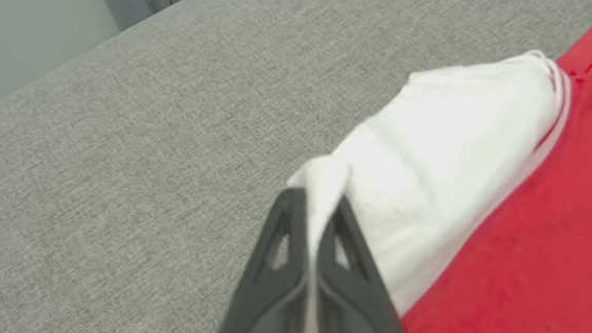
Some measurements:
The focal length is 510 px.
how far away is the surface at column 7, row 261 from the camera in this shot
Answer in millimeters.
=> Approximately 190 mm
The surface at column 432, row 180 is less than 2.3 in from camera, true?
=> No
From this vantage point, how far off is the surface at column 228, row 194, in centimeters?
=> Approximately 19.8 cm
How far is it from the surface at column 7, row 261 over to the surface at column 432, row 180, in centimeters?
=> Approximately 16.3 cm
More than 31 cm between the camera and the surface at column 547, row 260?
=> No
